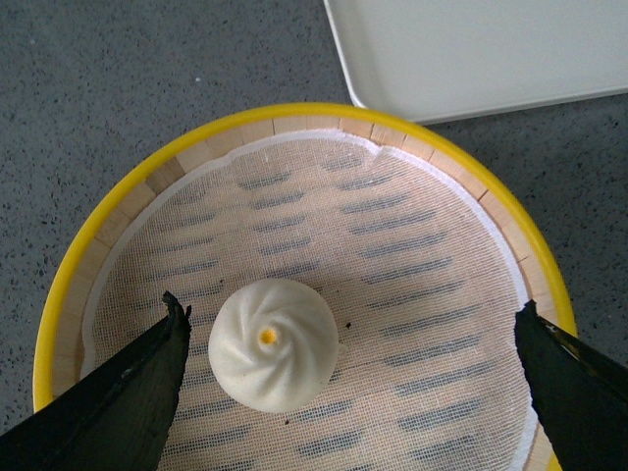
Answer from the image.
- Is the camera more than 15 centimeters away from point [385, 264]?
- yes
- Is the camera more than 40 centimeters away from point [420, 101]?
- no
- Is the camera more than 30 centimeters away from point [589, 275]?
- no
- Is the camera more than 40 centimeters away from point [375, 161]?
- no
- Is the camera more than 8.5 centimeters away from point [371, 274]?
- yes
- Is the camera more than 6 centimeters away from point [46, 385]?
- yes
